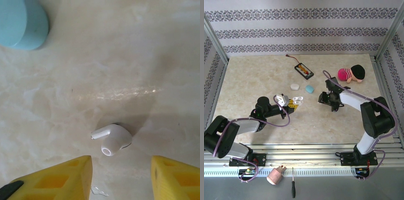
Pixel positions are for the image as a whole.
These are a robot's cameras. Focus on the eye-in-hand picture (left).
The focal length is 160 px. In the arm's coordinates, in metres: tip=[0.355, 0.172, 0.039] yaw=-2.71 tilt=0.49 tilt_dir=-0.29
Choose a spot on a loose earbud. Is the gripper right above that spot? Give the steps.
Loose earbud: pixel (112, 139)
Where the gripper would land: (135, 145)
Offset right in the image ≈ -0.012 m
Offset up in the image ≈ 0.008 m
Image right, in the arm's axes = (cos(yaw), sin(yaw)) = (cos(-2.71), sin(-2.71)) = (-0.908, -0.418)
Image up, in the arm's axes = (-sin(yaw), cos(yaw)) = (0.418, -0.908)
Move = offset right * image right + offset up * image up = -0.012 * (-0.908, -0.418) + 0.008 * (0.418, -0.908) = (0.014, -0.002) m
Goal = tip + move = (0.355, 0.172) + (0.014, -0.002) = (0.369, 0.170) m
Distance to move = sqrt(0.014^2 + (-0.002)^2) = 0.014 m
Lined up (within 0.02 m)? 0.014 < 0.02, so yes
